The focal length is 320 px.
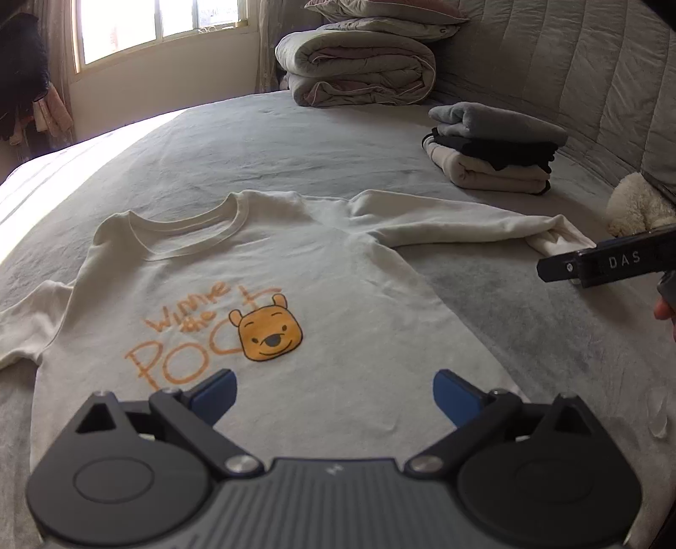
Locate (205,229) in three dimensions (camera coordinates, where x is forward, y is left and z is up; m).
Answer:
(0.327, 0.143, 0.077)

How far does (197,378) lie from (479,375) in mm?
191

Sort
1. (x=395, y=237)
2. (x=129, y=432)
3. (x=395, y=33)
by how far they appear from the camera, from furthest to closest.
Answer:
(x=395, y=33)
(x=395, y=237)
(x=129, y=432)

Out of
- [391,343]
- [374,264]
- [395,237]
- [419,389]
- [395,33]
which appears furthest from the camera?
[395,33]

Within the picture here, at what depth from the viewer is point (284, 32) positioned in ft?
5.391

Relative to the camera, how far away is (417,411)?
0.180m

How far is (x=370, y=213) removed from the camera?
1.152 ft

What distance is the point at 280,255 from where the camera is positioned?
11.56 inches

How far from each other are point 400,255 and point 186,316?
201mm

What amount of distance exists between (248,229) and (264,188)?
0.120m

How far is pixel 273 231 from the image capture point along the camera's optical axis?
0.324 m

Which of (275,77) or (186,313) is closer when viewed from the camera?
(186,313)

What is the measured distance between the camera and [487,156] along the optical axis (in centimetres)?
38.5

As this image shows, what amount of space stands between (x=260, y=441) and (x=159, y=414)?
4.07 inches

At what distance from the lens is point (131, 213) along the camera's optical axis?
301mm

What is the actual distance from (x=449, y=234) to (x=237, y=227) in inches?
8.86

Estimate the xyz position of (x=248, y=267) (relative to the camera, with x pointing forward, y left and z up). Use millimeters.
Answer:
(281, 78, 29)

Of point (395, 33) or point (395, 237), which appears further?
point (395, 33)

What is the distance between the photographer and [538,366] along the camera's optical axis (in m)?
0.201

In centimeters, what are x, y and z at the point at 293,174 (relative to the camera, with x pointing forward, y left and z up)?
(44.8, 6.0, 18.6)

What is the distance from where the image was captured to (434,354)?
8.25 inches

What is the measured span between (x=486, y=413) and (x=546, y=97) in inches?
37.78
